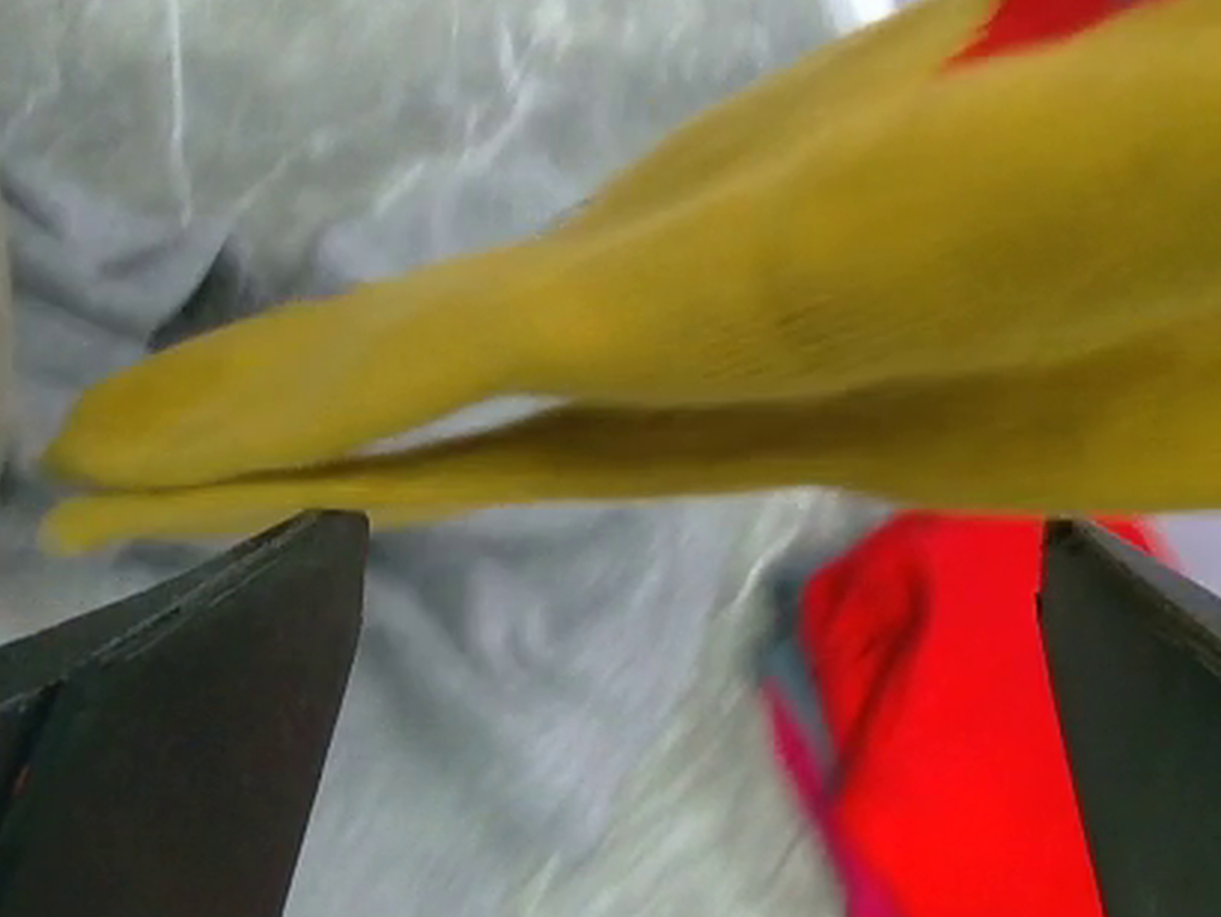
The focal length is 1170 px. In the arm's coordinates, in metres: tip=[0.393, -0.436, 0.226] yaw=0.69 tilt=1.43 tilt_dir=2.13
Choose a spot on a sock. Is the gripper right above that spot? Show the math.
Sock: at (918, 620)
Going straight down, the gripper lands at: (172, 761)
Gap right in the image ~ 0.201 m
Gap up in the image ~ 0.064 m
Image right, in the arm's axes = (cos(yaw), sin(yaw)) = (cos(0.69), sin(0.69)) = (0.771, 0.637)
Image up, in the arm's axes = (-sin(yaw), cos(yaw)) = (-0.637, 0.771)
Move = gap right * image right + gap up * image up = 0.201 * (0.771, 0.637) + 0.064 * (-0.637, 0.771) = (0.114, 0.177) m
New position = tip + move = (0.393, -0.436) + (0.114, 0.177) = (0.507, -0.259) m
Distance to move = sqrt(0.114**2 + 0.177**2) = 0.211 m
Lined up (within 0.02 m)? 0.211 >= 0.02, so no
